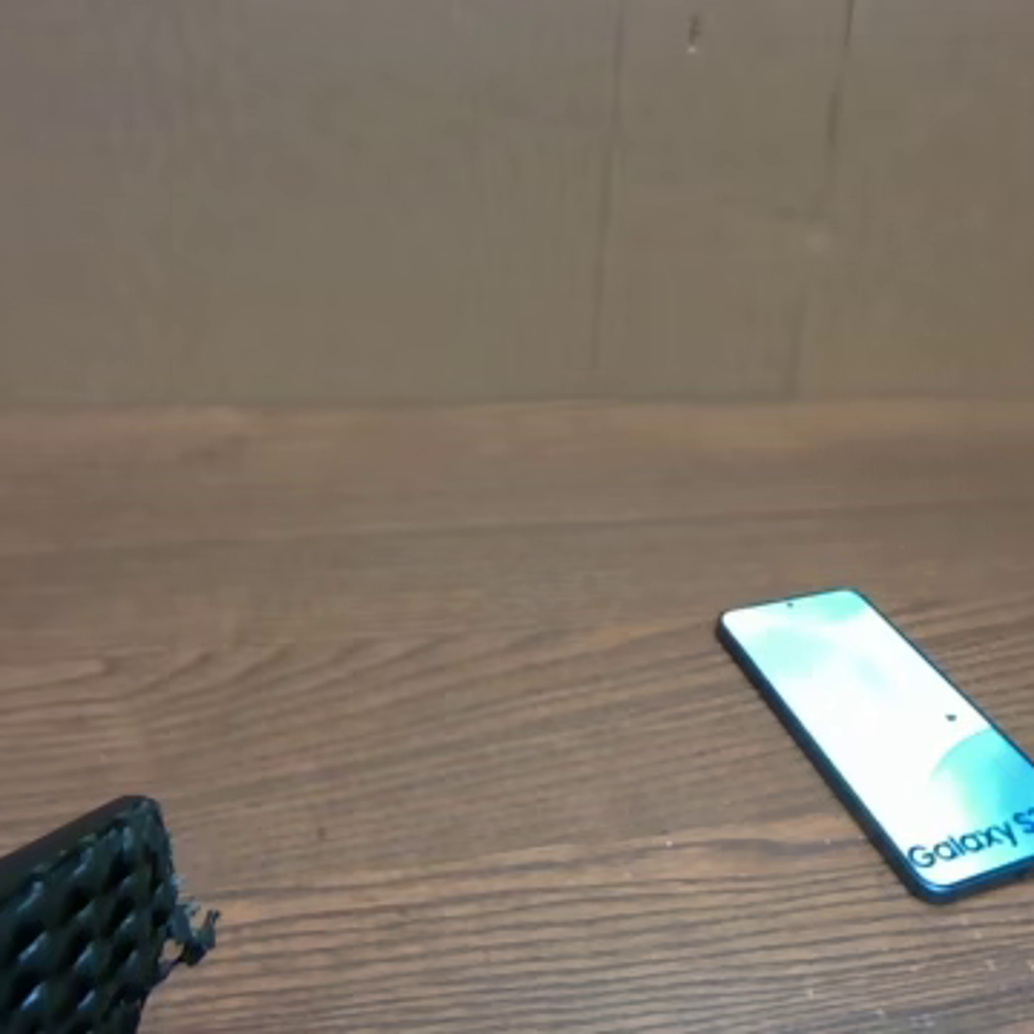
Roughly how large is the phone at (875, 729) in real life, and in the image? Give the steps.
Real span: about 15.5 cm
Opposite edges: (752, 606), (1020, 874)
Span in pixels = sqrt((1020 - 752)^2 + (874 - 606)^2) = 379 px
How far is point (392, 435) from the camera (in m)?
0.57
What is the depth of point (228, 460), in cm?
52.0
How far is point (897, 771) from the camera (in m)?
0.34
